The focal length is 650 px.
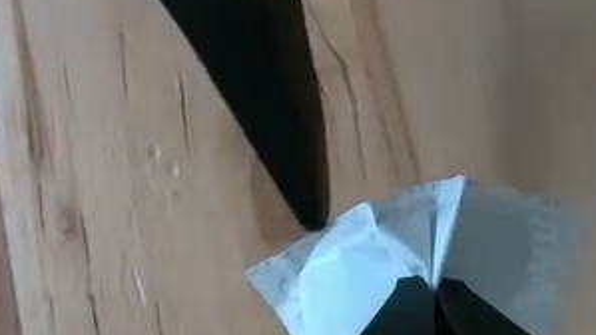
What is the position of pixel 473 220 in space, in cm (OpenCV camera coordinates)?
(3.0, 0.9, 10.8)

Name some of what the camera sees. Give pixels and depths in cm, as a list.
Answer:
- small flat white sachet (351, 272): 11.2 cm

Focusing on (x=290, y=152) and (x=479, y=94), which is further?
(x=479, y=94)

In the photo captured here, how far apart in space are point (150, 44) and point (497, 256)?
9.4 cm

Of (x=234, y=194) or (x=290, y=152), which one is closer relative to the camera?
(x=290, y=152)

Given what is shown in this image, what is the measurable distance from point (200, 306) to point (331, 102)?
54 mm

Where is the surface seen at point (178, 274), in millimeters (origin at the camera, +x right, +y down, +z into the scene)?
(-26, 24, 148)

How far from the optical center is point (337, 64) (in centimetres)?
15.0

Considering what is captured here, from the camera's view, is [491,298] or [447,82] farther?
[447,82]

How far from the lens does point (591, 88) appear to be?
0.458 ft

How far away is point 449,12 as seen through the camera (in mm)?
147

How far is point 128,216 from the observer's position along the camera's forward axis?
0.151 m

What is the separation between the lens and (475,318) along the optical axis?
8.6 cm

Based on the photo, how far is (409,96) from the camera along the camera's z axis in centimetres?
14.6

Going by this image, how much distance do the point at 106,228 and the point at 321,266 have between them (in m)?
0.060

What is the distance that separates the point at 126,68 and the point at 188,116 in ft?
0.062

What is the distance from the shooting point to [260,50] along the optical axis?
9.3 cm

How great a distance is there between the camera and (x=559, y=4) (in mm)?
144
